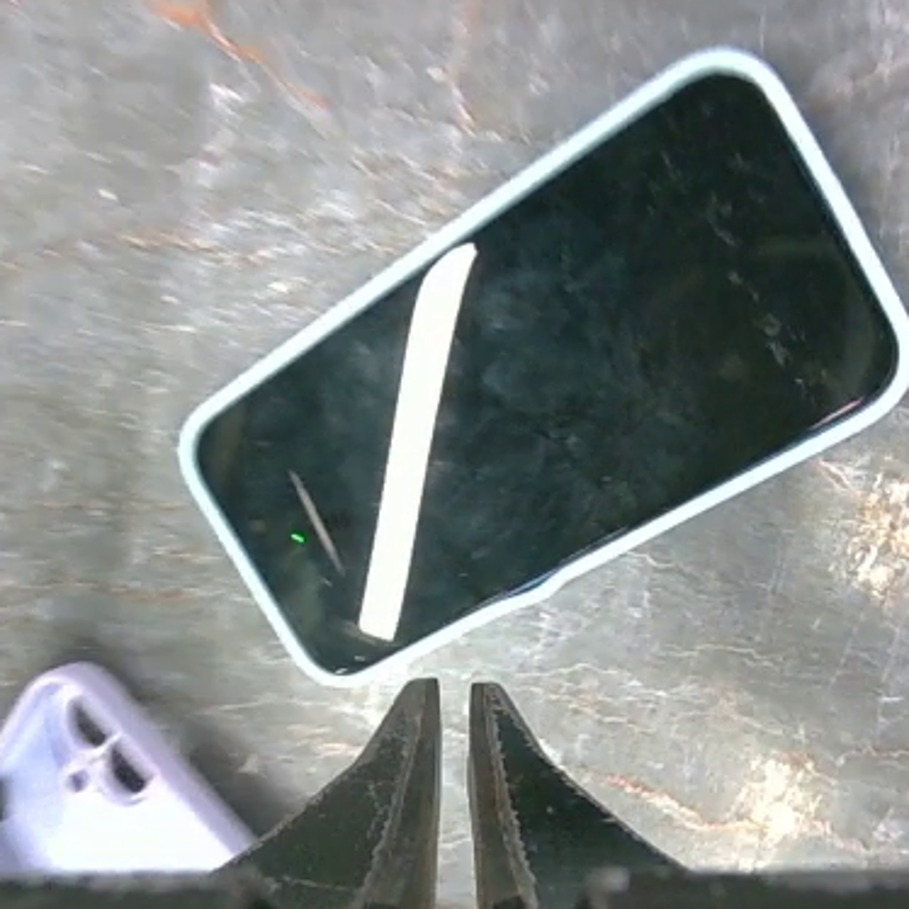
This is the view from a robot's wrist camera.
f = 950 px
Hey, quick question: would the phone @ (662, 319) be narrow enough for the gripper if the fingers open to 10 centimeters? (Y/N)
Answer:
Y.
in the frame, does the phone sit left or right of the lilac case @ (100, 793)?
Answer:
Right.
The phone stays put; to reach it, must the lilac case @ (100, 793) move farther from the camera or closer to it?
Answer:
Closer.
in the picture, is the lilac case @ (100, 793) down or up relative to the phone?
Answer:
Down.
